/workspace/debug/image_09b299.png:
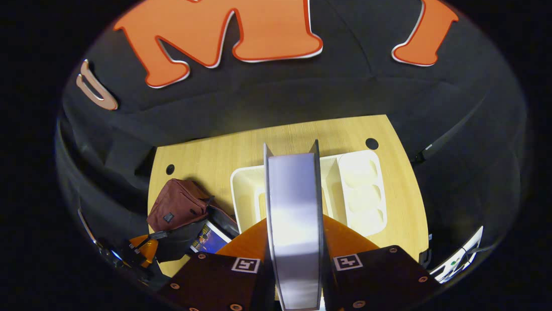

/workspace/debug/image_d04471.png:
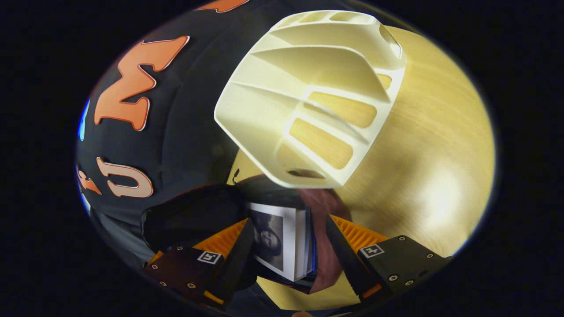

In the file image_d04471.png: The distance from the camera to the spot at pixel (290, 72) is 26 cm.
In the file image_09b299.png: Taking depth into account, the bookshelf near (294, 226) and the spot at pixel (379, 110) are 58 cm apart.
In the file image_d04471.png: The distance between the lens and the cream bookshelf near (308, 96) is 30 cm.
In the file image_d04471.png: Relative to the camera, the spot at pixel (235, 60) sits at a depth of 32 cm.
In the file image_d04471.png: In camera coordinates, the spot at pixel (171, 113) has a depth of 31 cm.
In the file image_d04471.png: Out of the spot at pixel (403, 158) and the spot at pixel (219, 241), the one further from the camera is the spot at pixel (403, 158).
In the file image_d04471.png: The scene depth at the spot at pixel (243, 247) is 9 cm.
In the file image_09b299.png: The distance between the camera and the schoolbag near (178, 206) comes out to 43 cm.
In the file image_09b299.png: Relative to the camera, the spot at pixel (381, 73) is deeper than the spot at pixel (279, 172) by 16 cm.
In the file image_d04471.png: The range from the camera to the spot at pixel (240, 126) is 26 cm.
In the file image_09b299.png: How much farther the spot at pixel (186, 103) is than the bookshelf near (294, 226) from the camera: 24 cm.
